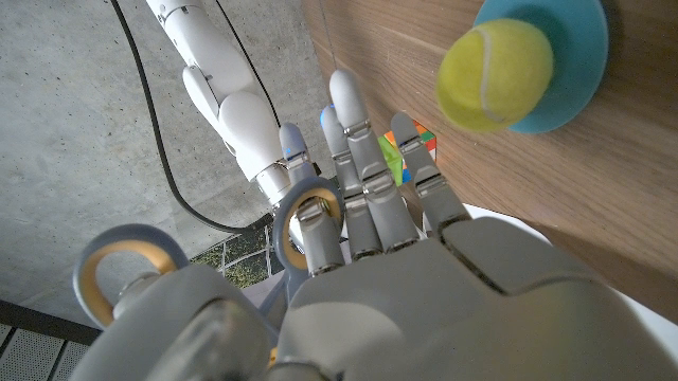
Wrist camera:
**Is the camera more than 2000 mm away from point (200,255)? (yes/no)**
No.

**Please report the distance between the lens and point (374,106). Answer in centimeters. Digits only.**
49.9

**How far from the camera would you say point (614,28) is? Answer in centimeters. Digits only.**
12.6

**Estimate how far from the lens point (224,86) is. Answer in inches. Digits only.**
12.3

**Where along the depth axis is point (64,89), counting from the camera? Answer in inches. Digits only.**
26.1

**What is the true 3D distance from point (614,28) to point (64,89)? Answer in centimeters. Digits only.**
107.2

